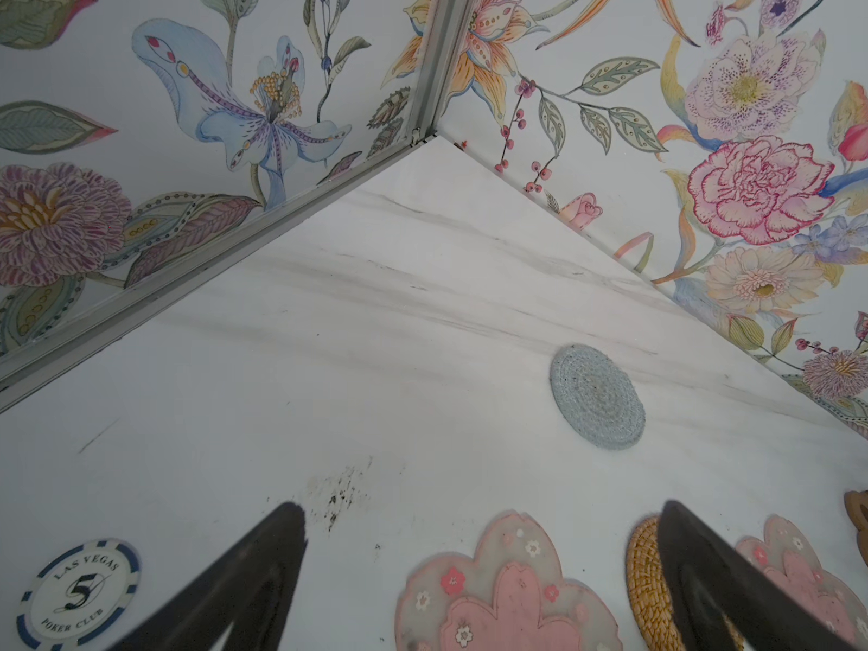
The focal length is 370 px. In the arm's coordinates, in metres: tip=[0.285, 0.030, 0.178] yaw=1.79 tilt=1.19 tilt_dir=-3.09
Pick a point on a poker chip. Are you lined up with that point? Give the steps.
Poker chip: at (78, 592)
Going straight down, the gripper lands at: (369, 592)
Offset right in the picture ≈ -0.134 m
Offset up in the picture ≈ -0.002 m
Picture right, in the arm's axes = (cos(yaw), sin(yaw)) = (cos(1.79), sin(1.79)) = (-0.217, 0.976)
Picture up, in the arm's axes = (-sin(yaw), cos(yaw)) = (-0.976, -0.217)
Move = offset right × picture right + offset up × picture up = -0.134 × (-0.217, 0.976) + (-0.002) × (-0.976, -0.217) = (0.031, -0.130) m
New position = tip + move = (0.285, 0.030) + (0.031, -0.130) = (0.316, -0.100) m
Distance to move = √(0.031² + (-0.130)²) = 0.134 m
Lined up (within 0.02 m)? 0.134 ≥ 0.02, so no
